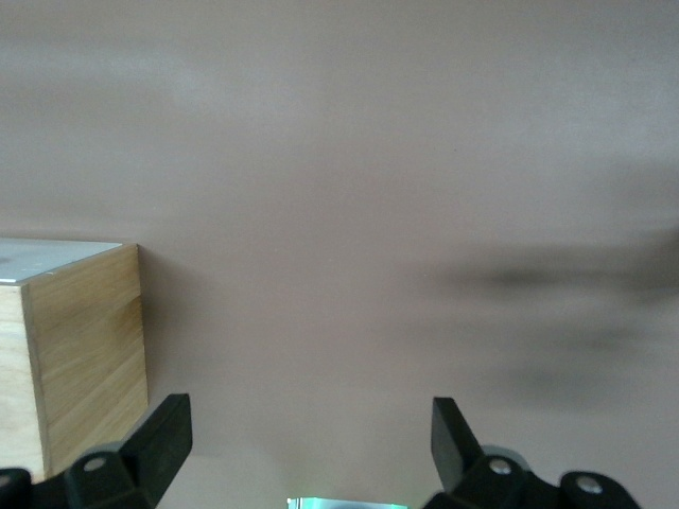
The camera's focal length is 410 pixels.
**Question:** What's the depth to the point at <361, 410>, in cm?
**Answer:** 59.5 centimeters.

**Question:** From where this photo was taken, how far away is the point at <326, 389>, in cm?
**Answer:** I'd estimate 58.9 centimeters.

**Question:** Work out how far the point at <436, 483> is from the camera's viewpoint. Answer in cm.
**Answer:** I'd estimate 61.9 centimeters.

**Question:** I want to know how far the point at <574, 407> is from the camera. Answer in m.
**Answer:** Somewhere near 0.584 meters.

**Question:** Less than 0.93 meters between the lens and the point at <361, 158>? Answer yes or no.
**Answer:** Yes

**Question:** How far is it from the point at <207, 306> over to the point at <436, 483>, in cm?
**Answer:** I get 43.2 centimeters.

